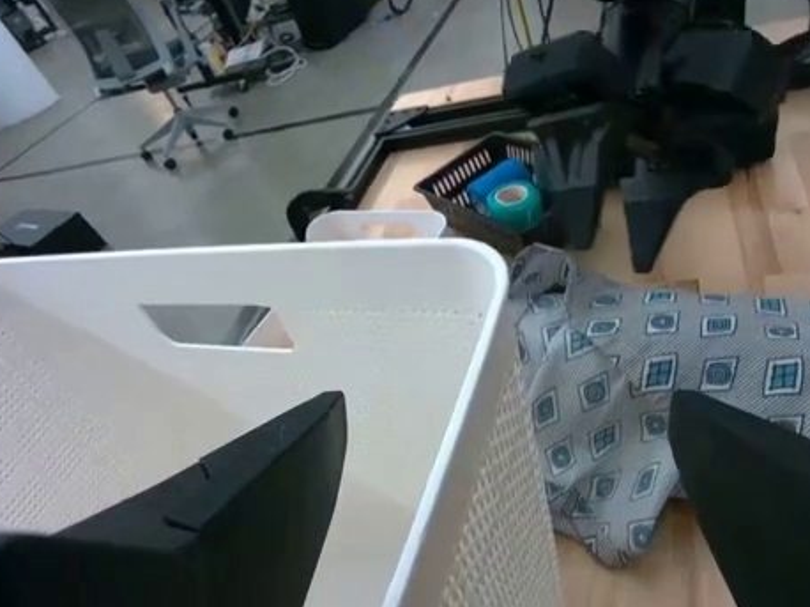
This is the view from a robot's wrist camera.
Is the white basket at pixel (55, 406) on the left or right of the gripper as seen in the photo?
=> left
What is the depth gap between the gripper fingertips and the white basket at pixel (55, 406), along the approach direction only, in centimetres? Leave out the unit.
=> 17.2
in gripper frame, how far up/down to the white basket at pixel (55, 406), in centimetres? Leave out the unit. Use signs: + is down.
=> 9.7
